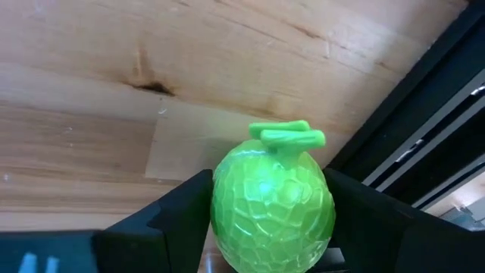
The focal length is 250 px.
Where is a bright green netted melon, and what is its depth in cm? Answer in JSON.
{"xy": [273, 205], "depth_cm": 7.7}
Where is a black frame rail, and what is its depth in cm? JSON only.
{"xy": [424, 152], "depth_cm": 10.5}
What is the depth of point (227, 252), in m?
0.086
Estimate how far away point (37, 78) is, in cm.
7.6
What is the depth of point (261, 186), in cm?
7.9
